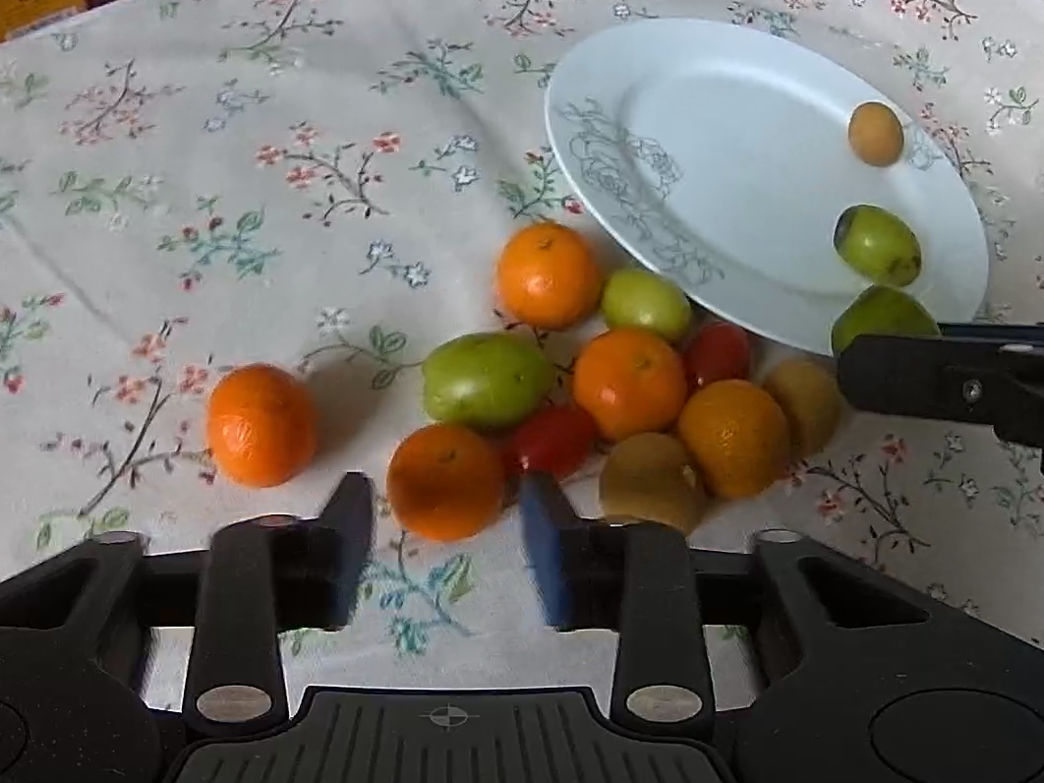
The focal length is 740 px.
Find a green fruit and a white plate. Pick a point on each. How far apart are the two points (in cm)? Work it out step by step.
Green fruit: at (479, 381), depth ≈ 19.5 cm
White plate: at (703, 141), depth ≈ 29.3 cm
Gap in the image plane ≈ 13.5 cm
Depth gap = 29.3 - 19.5 = 9.8 cm
Straight-line distance = √(gap in the image plane² + depth gap²) = √(13.5² + 9.8²) = 16.7 cm
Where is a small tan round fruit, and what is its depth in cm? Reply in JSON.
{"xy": [872, 128], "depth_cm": 28.4}
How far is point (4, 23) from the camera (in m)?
0.41
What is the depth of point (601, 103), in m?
0.29
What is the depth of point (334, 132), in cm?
28.0
